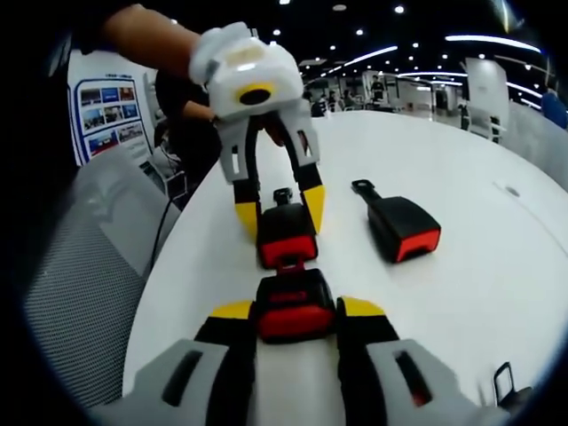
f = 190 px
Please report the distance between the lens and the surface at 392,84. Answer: Roughly 163.8 inches
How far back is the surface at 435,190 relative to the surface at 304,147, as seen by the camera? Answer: Roughly 1.8 inches
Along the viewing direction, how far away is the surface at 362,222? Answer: Roughly 7.6 inches
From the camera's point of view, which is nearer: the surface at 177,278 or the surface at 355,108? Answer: The surface at 177,278
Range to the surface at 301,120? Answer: Roughly 6.3 inches
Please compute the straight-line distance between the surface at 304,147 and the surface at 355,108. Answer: Roughly 248.4 inches
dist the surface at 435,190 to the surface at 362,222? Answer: Roughly 5.6 inches
